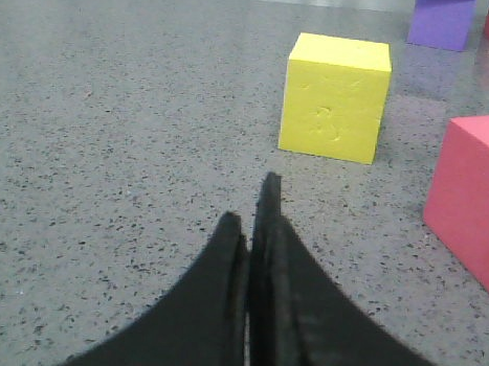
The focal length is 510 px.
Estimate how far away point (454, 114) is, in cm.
40.5
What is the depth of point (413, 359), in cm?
6.7
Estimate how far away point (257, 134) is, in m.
0.347
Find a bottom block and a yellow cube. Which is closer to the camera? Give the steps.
Bottom block: pixel (443, 16), depth ≈ 56.0 cm
Yellow cube: pixel (338, 76), depth ≈ 30.1 cm
Compare the depths: 30.1 < 56.0
Answer: yellow cube
